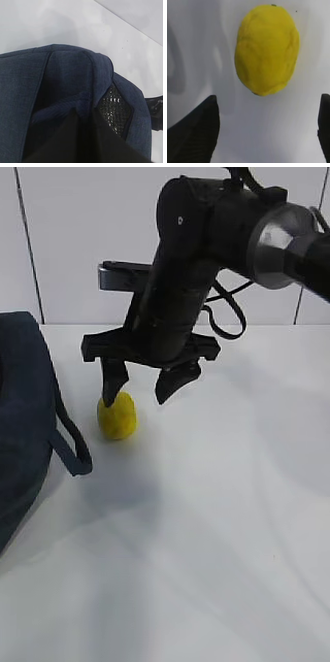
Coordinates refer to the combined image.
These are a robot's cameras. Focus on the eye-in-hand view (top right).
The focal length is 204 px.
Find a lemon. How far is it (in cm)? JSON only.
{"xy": [267, 50], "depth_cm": 14.0}
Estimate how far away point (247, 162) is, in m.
0.213
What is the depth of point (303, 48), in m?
0.176
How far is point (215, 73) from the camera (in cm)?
20.3
